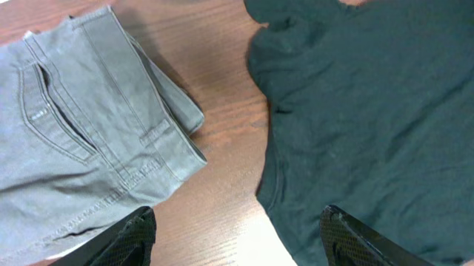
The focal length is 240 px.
For alignment with the grey trousers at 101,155, is a left correction of the hand required? Write 1 for yes and 0 for no.
1
The gripper needs to line up with the dark cloth at 361,69; what side-to-side move does that take? No need to be exact. Write numbers in words.
right one hundred seventy-seven millimetres
